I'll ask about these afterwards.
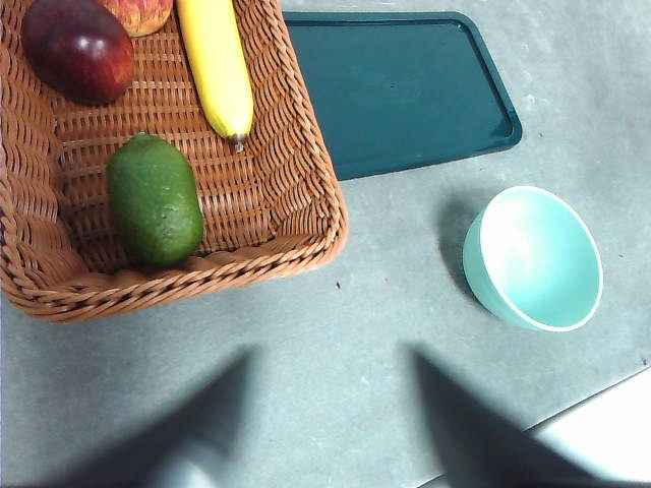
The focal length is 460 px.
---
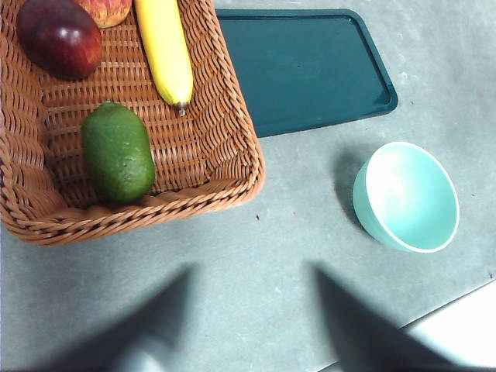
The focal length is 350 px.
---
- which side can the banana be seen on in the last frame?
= left
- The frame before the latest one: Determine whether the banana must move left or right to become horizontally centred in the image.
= right
